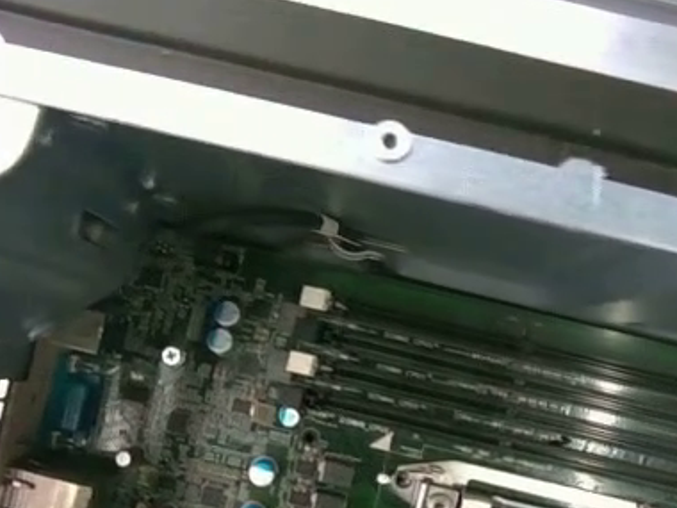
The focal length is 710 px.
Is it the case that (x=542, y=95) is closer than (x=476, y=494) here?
Yes

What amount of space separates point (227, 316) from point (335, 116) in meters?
0.145

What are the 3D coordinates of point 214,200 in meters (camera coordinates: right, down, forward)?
(-0.030, -0.013, 0.175)

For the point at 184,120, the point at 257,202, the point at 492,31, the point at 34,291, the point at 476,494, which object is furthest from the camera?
the point at 492,31

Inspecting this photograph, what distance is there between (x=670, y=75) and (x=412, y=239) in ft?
0.470

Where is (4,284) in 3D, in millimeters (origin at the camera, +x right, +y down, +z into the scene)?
(-61, 5, 126)

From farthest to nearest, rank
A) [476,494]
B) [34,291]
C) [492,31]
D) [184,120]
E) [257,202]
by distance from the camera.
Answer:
[492,31]
[476,494]
[257,202]
[34,291]
[184,120]

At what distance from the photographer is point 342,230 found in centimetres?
19.7

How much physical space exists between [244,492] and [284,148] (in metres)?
0.165

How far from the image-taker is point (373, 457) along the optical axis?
22.4 cm

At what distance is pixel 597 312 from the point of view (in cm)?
21.4

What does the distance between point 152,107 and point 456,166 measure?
0.120 feet

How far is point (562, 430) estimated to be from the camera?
226 millimetres

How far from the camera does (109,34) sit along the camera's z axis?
0.282 feet

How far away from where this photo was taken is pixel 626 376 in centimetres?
22.9

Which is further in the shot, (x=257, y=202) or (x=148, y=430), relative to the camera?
(x=148, y=430)

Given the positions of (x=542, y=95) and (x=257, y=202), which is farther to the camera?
(x=257, y=202)

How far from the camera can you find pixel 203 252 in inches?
9.12

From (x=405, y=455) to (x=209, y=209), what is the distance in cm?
10.4

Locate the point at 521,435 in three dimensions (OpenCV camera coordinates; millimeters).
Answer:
(59, 59, 226)

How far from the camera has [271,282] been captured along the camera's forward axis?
231 mm

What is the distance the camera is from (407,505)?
0.222 m
